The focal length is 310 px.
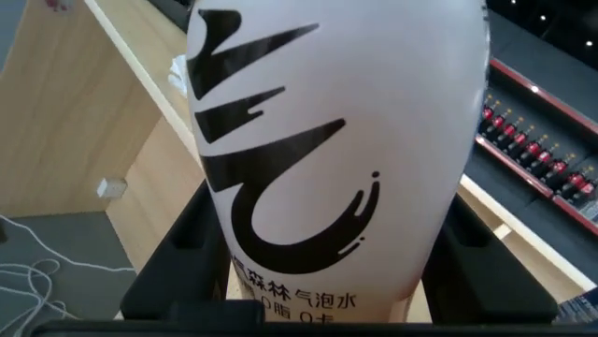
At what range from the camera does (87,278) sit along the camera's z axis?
1.11 m

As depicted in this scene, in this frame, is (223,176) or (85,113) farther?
(85,113)

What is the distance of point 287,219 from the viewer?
6.8 cm

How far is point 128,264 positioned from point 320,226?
4.620 feet

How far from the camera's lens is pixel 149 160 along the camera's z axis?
124.2 cm

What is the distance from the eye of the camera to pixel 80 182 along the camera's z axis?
1191 millimetres

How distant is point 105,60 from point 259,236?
109.6 cm

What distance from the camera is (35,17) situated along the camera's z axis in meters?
0.78

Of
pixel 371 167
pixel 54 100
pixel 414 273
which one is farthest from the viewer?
pixel 54 100

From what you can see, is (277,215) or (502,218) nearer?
(277,215)

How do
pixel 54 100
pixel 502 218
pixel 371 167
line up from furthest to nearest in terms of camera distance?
pixel 54 100 > pixel 502 218 > pixel 371 167

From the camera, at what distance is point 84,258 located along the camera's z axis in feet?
3.81

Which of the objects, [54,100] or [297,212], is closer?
[297,212]

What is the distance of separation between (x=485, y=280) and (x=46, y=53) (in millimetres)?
1110

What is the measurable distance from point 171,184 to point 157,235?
0.671 feet

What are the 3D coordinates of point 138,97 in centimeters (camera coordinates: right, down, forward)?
(-56.0, -24.9, 109.6)

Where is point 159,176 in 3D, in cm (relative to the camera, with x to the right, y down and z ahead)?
(-53.4, 3.3, 120.4)

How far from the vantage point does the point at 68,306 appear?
39.91 inches

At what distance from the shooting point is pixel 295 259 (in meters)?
0.07

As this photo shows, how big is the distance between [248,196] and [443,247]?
55mm

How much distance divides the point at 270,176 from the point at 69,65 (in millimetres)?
1094

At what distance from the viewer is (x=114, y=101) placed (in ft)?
3.44

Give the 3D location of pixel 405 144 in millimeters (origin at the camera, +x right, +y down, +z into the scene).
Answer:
(21, -4, 59)
